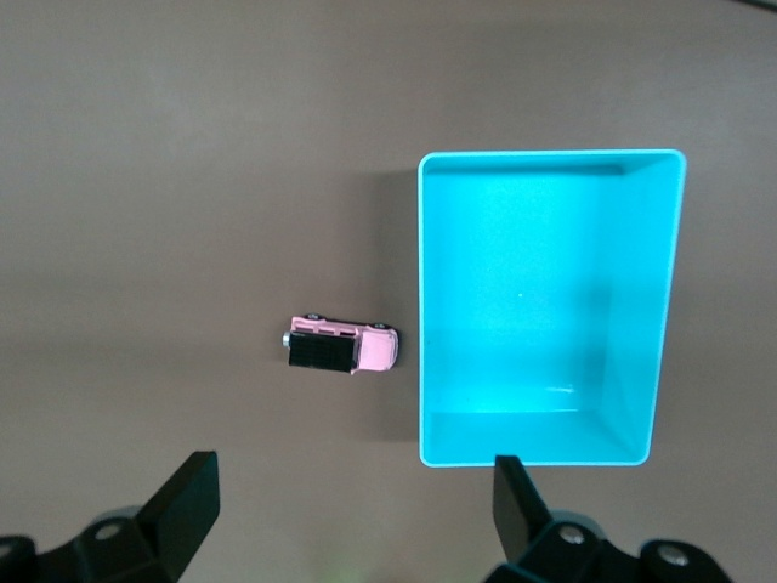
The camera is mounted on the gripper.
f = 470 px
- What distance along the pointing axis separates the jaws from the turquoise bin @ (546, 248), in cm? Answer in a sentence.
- In the pointing direction, the distance still to close between the jaws and the turquoise bin @ (546, 248) is 38.7 cm.
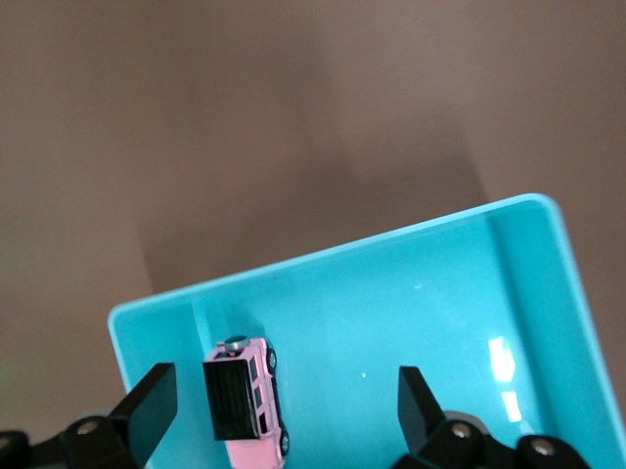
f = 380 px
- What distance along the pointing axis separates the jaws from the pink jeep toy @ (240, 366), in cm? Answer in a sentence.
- In the pointing direction, the distance still to close between the jaws and the pink jeep toy @ (240, 366) is 14.7 cm.
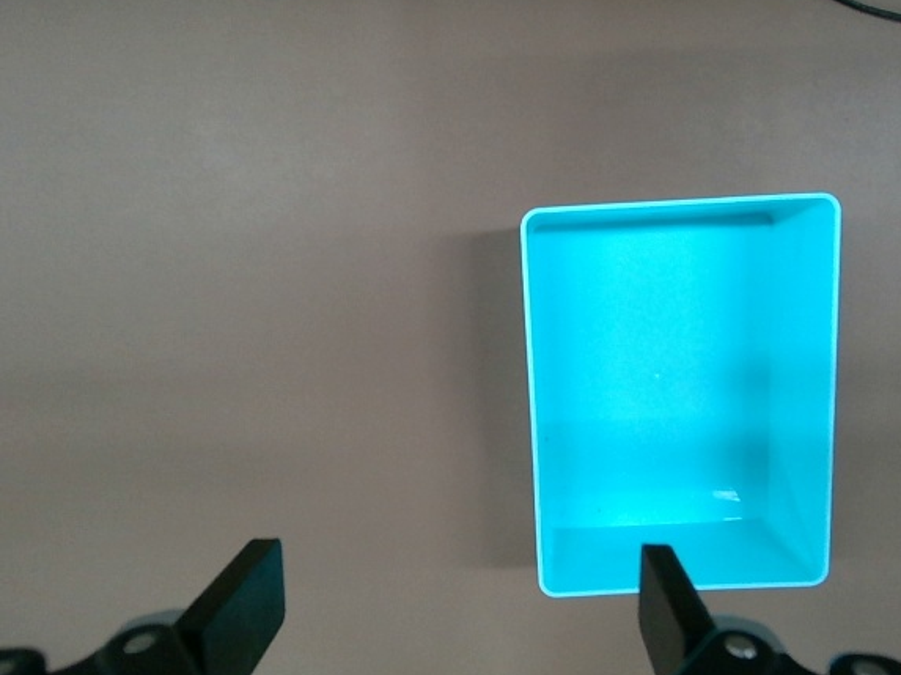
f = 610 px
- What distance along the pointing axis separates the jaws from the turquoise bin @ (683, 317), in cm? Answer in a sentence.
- In the pointing direction, the distance still to close between the jaws and the turquoise bin @ (683, 317) is 41.1 cm.
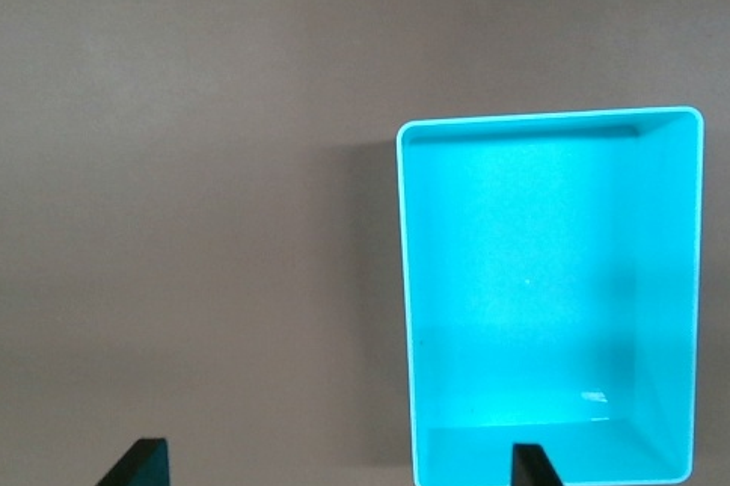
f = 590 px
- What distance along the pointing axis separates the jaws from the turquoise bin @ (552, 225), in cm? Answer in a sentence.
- In the pointing direction, the distance still to close between the jaws and the turquoise bin @ (552, 225) is 41.0 cm.
